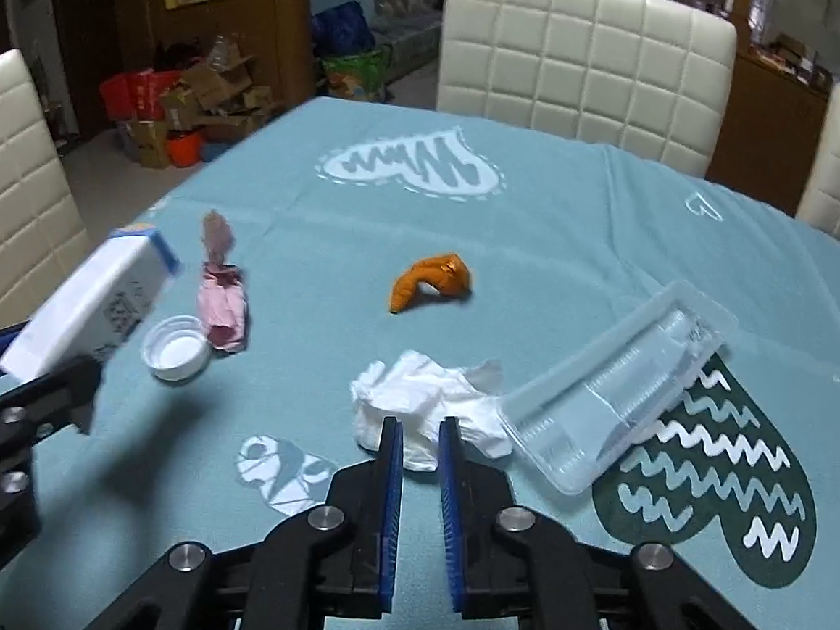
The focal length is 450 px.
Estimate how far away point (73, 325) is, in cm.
12.5
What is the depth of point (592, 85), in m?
0.497
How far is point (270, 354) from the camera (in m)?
0.233
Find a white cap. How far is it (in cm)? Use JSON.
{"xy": [176, 352], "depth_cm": 22.5}
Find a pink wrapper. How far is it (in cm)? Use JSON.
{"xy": [222, 305], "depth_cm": 23.1}
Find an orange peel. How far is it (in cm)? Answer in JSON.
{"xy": [451, 275], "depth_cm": 25.8}
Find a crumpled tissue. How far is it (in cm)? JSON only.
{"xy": [414, 388], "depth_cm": 17.9}
